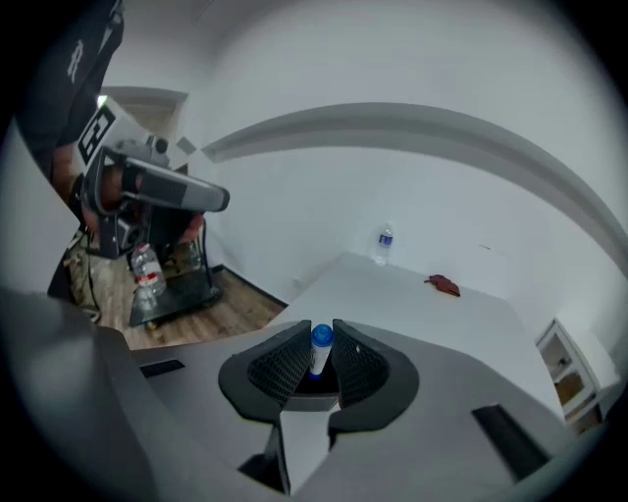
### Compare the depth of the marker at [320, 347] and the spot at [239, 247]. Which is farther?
The spot at [239, 247], I'd say.

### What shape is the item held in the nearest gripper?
It is a slim cylinder.

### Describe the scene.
A gripper in the foreground holds a small white and blue item, with a white table beyond it carrying a bottle and a reddish-brown object. On the left, a person in dark clothing holds another device with a black and white marker pattern on it. The walls are white and the floor looks like wood.

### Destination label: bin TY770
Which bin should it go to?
It should go to bin TY770.

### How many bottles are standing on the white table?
There is one bottle standing on the white table.

